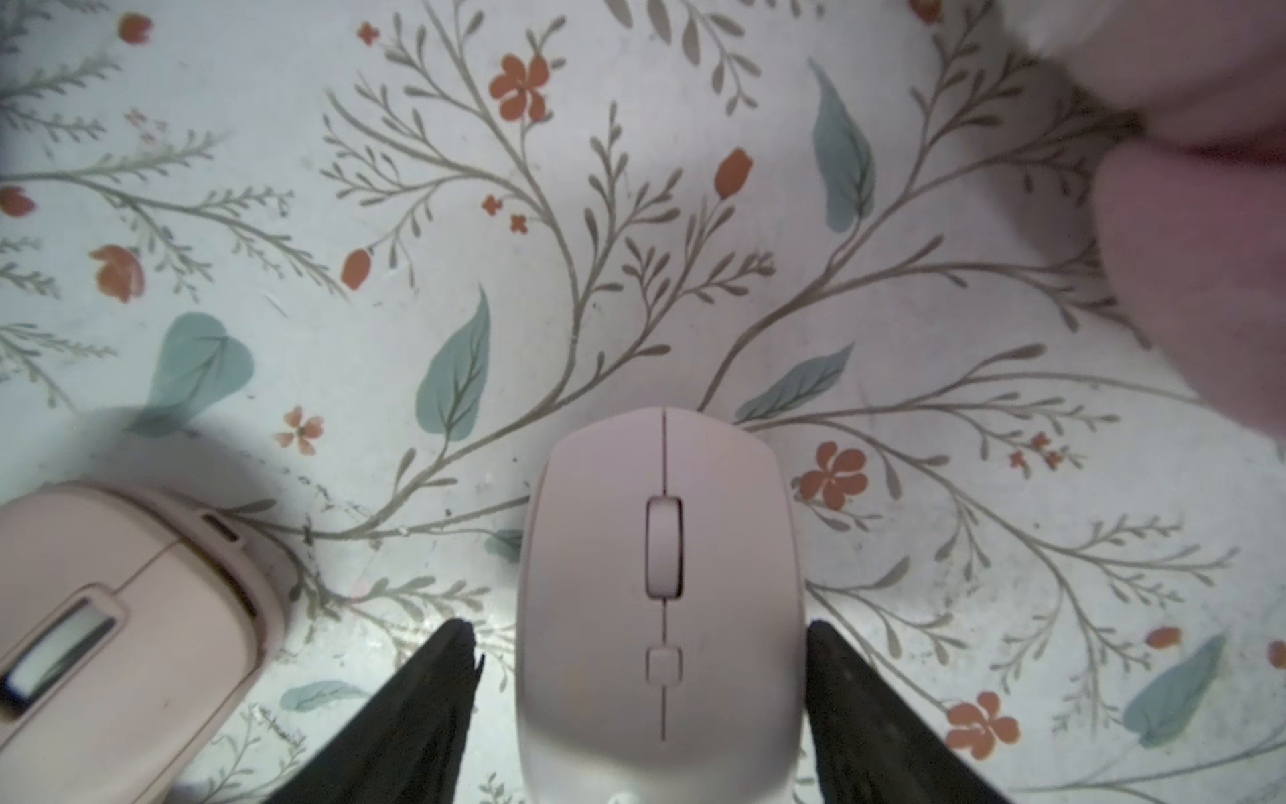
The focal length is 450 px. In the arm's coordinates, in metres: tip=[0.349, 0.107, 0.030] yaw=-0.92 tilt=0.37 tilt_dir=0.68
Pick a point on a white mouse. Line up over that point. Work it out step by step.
White mouse: pixel (636, 738)
Going straight down, the gripper lands at: (640, 651)
Error right in the image ~ 0.000 m
Error up in the image ~ -0.002 m
Image right, in the arm's axes = (cos(yaw), sin(yaw)) = (cos(-0.92), sin(-0.92)) = (0.606, -0.796)
Image up, in the arm's axes = (-sin(yaw), cos(yaw)) = (0.796, 0.606)
Move = error right * image right + error up * image up = 0.000 * (0.606, -0.796) + (-0.002) * (0.796, 0.606) = (-0.002, -0.001) m
Target = tip + move = (0.349, 0.107) + (-0.002, -0.001) = (0.347, 0.106) m
Length of the move = sqrt((-0.002)**2 + (-0.001)**2) = 0.002 m
Lined up already (within 0.02 m)? 0.002 < 0.02, so yes
